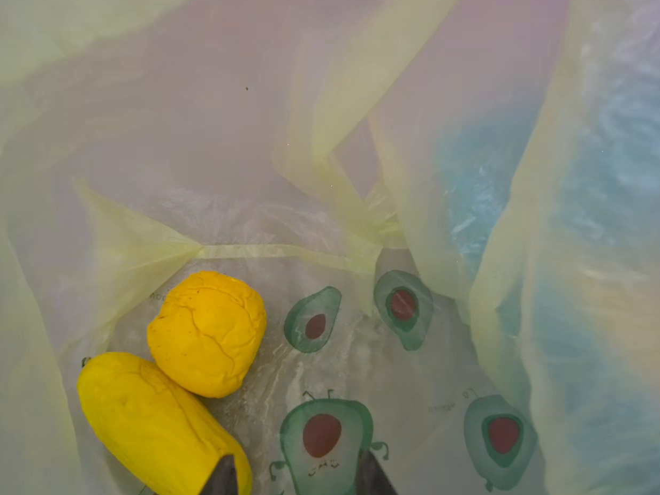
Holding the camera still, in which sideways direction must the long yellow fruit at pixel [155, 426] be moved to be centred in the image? right
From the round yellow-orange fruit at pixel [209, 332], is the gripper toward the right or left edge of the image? right
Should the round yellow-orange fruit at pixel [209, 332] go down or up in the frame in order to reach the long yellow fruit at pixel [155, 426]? down
